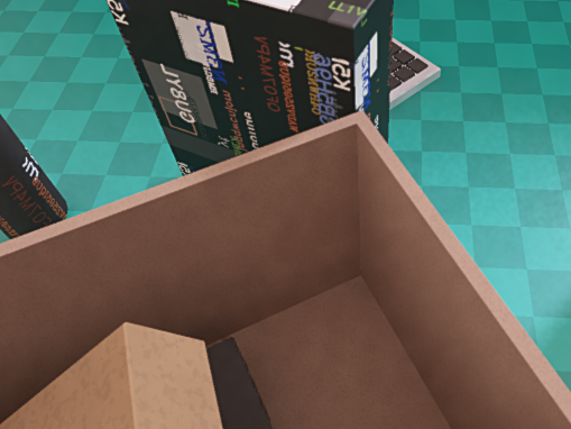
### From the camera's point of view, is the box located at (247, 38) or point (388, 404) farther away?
Point (388, 404), it's more distant.

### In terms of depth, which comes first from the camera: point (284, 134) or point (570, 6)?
Point (284, 134) is closer to the camera.

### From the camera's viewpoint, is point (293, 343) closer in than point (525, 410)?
no

